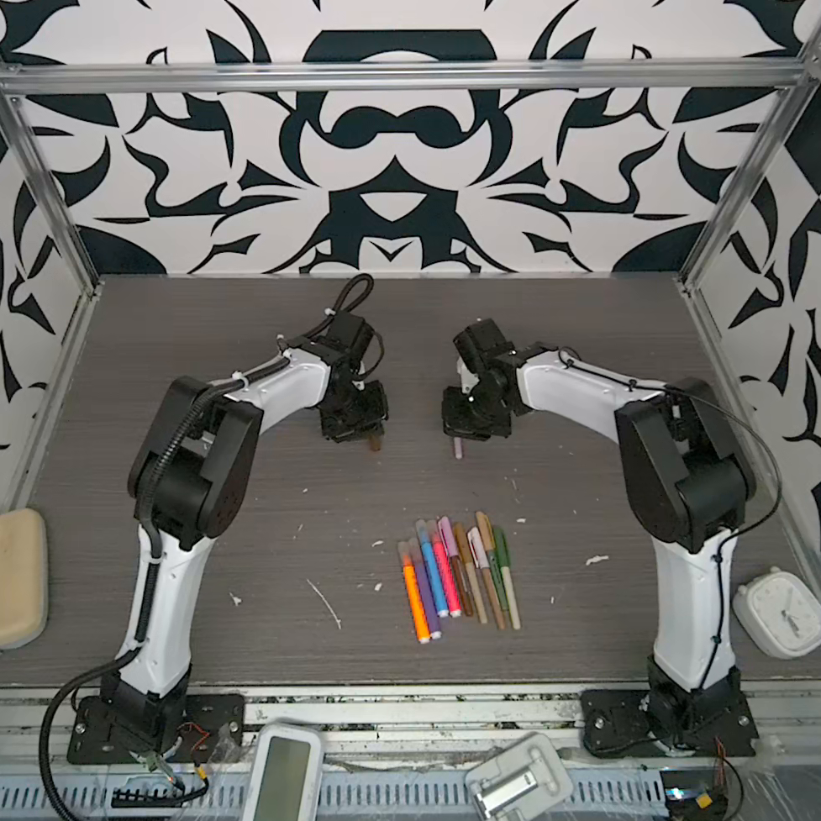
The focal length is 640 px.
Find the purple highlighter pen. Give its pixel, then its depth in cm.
(428, 599), 84.0 cm
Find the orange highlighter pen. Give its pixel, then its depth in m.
(414, 599), 0.839 m
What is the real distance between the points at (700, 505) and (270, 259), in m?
0.90
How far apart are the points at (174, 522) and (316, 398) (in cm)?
22.4
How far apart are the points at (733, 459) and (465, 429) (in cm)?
38.9
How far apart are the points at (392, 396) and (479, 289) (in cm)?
41.9
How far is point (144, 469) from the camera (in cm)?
57.4
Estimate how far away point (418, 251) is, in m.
1.23
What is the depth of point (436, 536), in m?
0.90
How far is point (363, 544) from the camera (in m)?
0.90
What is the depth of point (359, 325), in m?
0.85
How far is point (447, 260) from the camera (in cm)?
122.9
